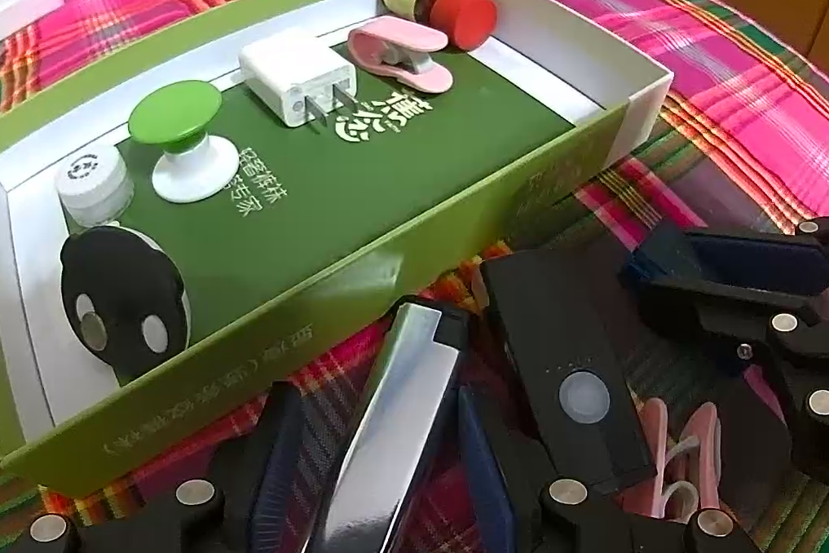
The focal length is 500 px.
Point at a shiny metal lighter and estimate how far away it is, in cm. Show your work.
Position in the image: (390, 448)
Opposite edges: (353, 431), (430, 462)
Size in the image = sqrt((430 - 353)^2 + (462 - 431)^2) = 83 px
Physical size ≈ 1.9 cm
Distance = focal length * physical size / size in the image = 500 * 1.9 / 83 = 11.4 cm
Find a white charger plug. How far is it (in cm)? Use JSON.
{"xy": [296, 81], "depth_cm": 17.2}
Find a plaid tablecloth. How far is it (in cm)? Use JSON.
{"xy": [744, 105], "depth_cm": 20.3}
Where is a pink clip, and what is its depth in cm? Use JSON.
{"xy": [706, 454], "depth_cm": 9.7}
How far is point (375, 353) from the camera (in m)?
0.134
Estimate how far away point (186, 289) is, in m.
0.145
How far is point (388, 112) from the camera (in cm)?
18.9
